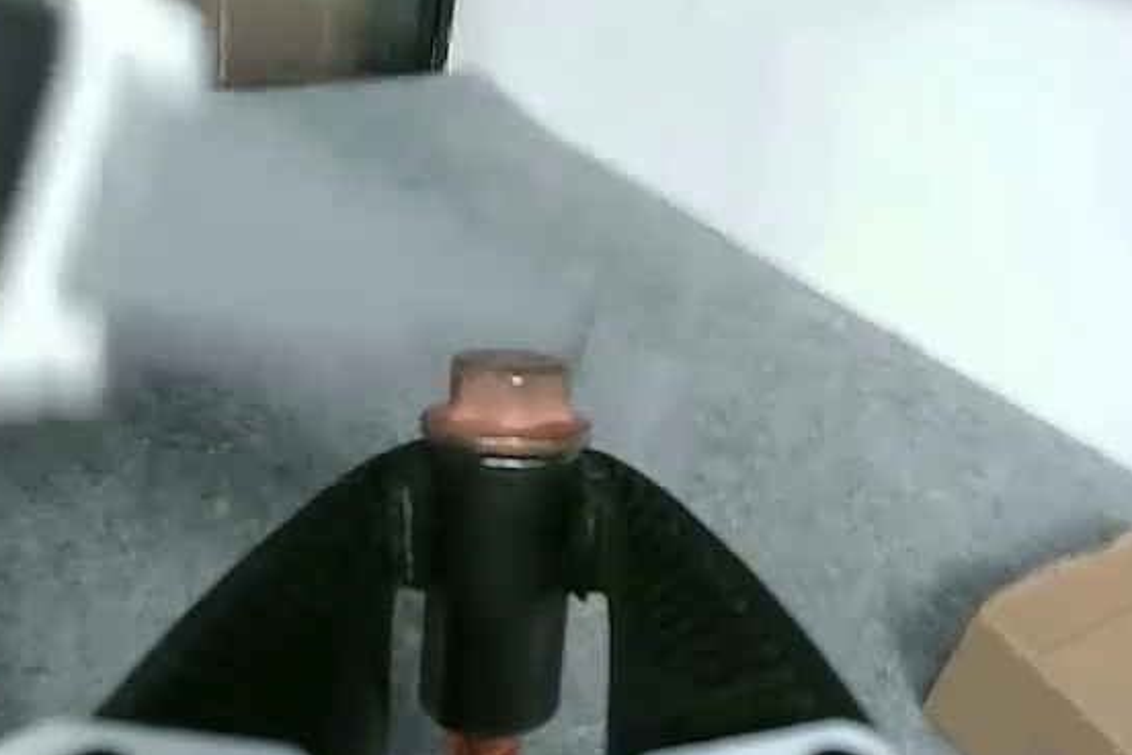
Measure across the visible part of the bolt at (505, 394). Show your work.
Physical span ≈ 1.4 cm
Edge pixels: (505, 351), (505, 454)
Span in pixels = 454 − 351 = 103 px
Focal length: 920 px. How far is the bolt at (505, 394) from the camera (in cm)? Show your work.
Depth = focal length × physical span ÷ span in pixels = 920 × 1.4 ÷ 103 = 12.5 cm
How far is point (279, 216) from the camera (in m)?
0.54
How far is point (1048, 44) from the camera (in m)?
0.44
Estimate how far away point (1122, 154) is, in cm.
42.9
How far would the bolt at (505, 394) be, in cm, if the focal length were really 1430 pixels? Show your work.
Depth = focal length × physical span ÷ span in pixels = 1430 × 1.4 ÷ 103 = 19.4 cm
